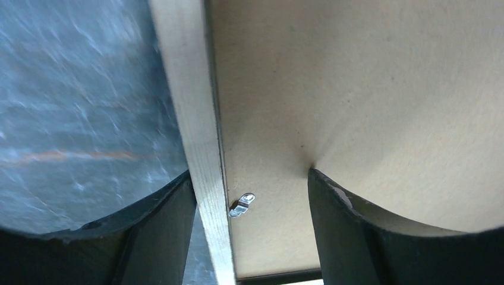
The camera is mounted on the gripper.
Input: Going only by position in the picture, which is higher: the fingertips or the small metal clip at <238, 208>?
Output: the fingertips
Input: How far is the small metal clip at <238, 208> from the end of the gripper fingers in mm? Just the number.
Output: 32
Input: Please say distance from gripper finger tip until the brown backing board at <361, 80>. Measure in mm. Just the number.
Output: 76
